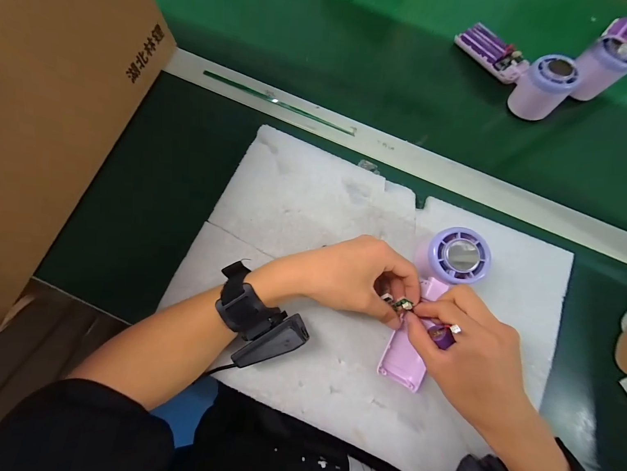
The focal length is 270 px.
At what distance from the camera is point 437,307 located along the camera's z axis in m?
0.245

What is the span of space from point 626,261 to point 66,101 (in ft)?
2.128

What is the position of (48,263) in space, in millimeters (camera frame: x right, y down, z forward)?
(-303, 32, 306)

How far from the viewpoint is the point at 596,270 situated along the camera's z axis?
318 mm

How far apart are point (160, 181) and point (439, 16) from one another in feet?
2.488

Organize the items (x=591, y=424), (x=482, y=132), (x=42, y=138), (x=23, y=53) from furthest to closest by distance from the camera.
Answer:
(x=482, y=132)
(x=591, y=424)
(x=42, y=138)
(x=23, y=53)

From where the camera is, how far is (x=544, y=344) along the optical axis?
287 millimetres

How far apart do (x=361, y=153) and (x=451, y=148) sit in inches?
10.13

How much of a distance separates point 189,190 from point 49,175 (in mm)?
166

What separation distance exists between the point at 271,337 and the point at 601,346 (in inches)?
14.44

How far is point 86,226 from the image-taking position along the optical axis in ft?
1.080

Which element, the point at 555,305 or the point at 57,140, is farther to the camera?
the point at 555,305

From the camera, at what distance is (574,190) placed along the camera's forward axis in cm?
57.4

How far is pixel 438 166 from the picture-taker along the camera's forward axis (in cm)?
35.1

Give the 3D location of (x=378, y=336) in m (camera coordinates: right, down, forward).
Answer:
(0.071, 0.109, 0.289)

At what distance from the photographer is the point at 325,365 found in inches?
11.01

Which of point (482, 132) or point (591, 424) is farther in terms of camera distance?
point (482, 132)

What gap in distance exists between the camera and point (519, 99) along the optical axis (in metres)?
0.357

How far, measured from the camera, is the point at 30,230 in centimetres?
27.4

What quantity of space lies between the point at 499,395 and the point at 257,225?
270mm

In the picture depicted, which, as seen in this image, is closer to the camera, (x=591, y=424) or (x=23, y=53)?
(x=23, y=53)

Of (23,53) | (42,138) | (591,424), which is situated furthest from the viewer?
(591,424)

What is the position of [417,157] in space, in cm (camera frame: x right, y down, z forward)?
(13.6, -10.2, 34.9)
